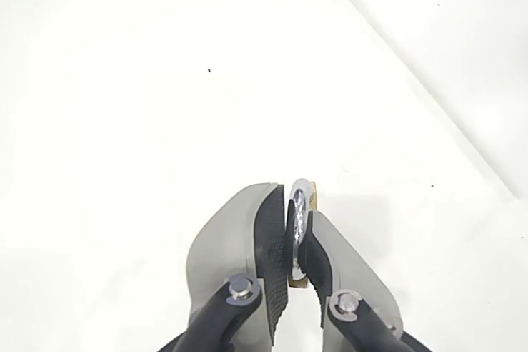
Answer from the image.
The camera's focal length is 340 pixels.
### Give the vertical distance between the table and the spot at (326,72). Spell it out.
zero millimetres

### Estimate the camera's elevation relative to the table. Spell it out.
one hundred eighty-nine millimetres

